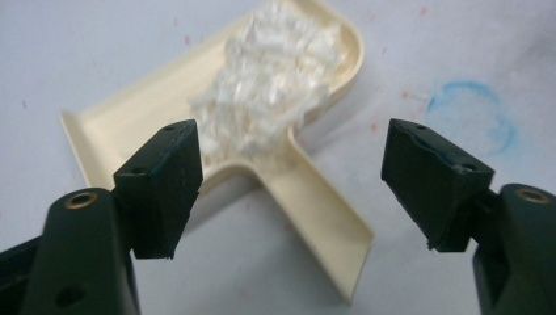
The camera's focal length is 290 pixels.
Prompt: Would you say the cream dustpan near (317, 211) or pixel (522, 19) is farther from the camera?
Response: Pixel (522, 19)

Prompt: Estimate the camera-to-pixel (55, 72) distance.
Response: 212 millimeters

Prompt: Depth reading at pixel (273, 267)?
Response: 139 millimeters

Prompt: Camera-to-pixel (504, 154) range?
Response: 150 millimeters

